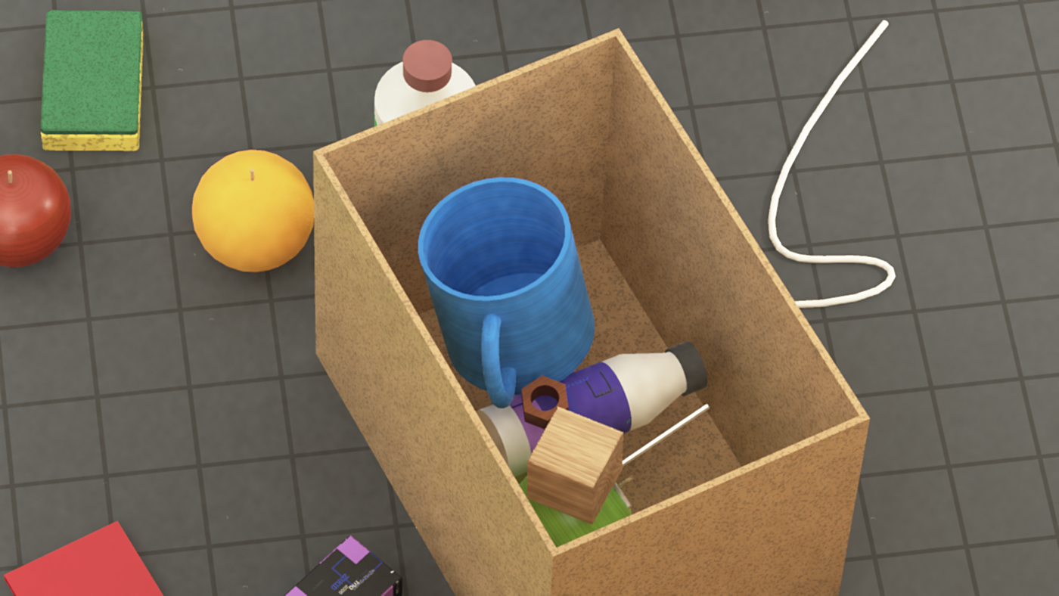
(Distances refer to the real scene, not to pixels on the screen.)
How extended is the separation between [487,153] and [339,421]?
200mm

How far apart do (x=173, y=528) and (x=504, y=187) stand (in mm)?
298

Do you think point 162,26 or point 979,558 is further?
point 162,26

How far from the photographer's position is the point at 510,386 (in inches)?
108.01

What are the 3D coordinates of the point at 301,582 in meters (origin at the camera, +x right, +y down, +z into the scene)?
(-0.134, 0.168, 2.782)

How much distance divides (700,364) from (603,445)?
0.129 m

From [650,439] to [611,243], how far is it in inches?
5.37

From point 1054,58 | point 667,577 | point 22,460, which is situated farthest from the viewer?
point 1054,58

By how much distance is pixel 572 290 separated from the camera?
2734mm

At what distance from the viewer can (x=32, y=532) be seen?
283.7cm

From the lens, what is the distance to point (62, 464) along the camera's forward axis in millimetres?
2863

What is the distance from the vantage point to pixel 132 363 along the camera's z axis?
2904mm

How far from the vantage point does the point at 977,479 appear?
2877mm

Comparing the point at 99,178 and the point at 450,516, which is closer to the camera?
the point at 450,516

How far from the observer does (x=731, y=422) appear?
285.9cm

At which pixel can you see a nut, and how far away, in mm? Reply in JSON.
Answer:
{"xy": [539, 390], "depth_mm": 2756}

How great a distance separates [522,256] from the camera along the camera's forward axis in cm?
280.7

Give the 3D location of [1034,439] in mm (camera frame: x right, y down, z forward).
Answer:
(310, 87, 2895)
